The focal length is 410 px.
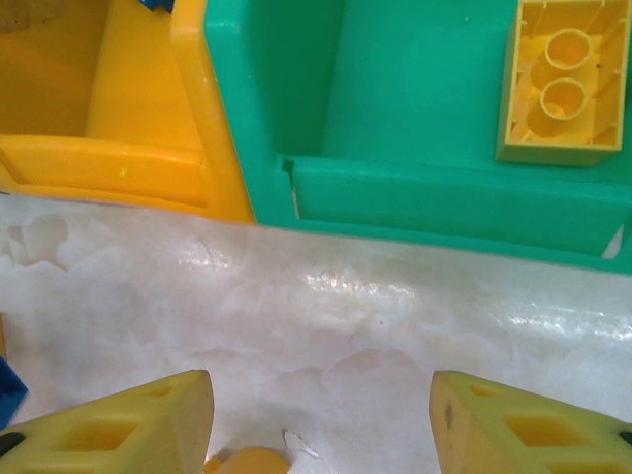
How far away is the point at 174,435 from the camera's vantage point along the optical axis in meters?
0.07

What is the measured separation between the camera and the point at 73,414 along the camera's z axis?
7.0cm

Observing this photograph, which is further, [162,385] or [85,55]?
[85,55]

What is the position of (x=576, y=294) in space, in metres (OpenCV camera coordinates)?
(0.090, 0.020, 0.138)

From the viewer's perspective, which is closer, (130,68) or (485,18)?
(485,18)

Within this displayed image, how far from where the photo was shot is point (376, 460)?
15.2 centimetres

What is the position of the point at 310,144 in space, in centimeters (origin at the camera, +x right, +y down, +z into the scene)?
(-0.2, -3.3, 14.6)

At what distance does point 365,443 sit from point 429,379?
35 mm

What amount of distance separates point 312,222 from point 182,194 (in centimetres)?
4.8

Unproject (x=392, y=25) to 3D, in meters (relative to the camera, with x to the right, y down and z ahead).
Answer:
(0.031, -0.085, 0.161)

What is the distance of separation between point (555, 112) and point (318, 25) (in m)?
0.08

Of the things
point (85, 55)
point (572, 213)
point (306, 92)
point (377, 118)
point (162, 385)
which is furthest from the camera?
point (85, 55)

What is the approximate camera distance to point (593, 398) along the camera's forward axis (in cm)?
13.4

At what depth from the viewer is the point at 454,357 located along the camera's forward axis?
147 mm

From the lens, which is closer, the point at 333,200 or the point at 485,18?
the point at 333,200

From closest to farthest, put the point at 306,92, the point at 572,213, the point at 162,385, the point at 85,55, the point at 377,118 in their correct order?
the point at 162,385 < the point at 572,213 < the point at 306,92 < the point at 377,118 < the point at 85,55

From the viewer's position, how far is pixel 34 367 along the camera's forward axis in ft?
0.66

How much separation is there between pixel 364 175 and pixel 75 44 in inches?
6.28

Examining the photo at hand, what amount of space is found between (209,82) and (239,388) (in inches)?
4.81

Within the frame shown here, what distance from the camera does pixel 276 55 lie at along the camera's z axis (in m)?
0.11

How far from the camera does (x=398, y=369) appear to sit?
0.500ft

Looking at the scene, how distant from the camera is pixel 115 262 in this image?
19.2 cm

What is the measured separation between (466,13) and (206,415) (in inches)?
6.44
